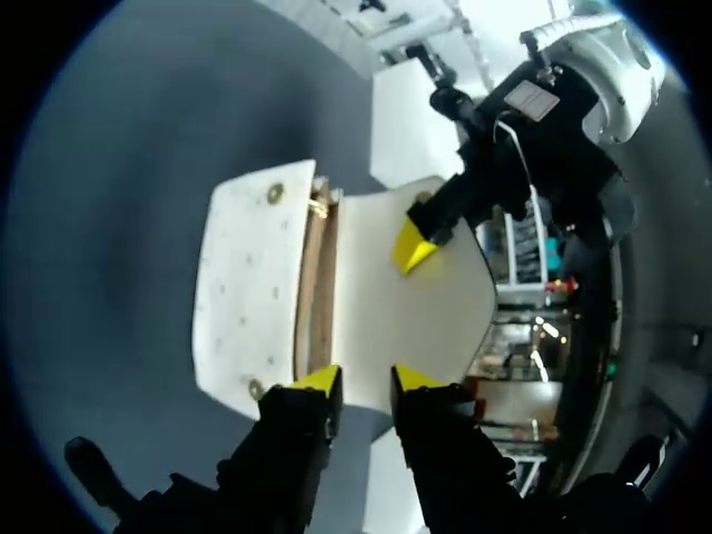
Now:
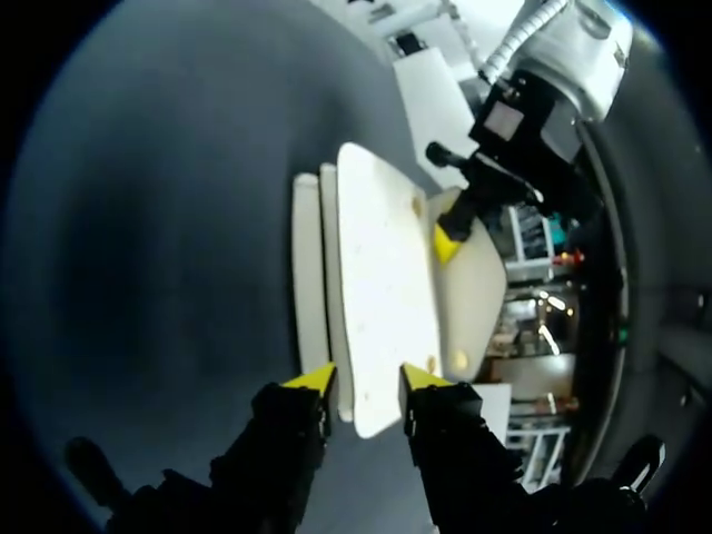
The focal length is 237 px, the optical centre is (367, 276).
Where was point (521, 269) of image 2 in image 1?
[512, 292]
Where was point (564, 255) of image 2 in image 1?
[558, 282]
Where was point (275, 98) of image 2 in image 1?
[205, 130]
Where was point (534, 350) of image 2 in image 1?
[522, 375]
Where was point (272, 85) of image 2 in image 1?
[205, 118]
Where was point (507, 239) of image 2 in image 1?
[503, 261]
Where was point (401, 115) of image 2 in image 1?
[363, 129]
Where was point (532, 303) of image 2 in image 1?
[527, 328]
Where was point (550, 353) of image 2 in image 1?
[538, 379]
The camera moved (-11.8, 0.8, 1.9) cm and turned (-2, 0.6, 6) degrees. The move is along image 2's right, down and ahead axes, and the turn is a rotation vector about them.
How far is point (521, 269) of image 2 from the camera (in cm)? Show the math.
Match in image 1: (512, 292)
Lens distortion: too large to triangulate
Depth ≈ 206.1 cm
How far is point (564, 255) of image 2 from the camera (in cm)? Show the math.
Match in image 1: (558, 282)
Lens distortion: too large to triangulate
Depth ≈ 174.4 cm
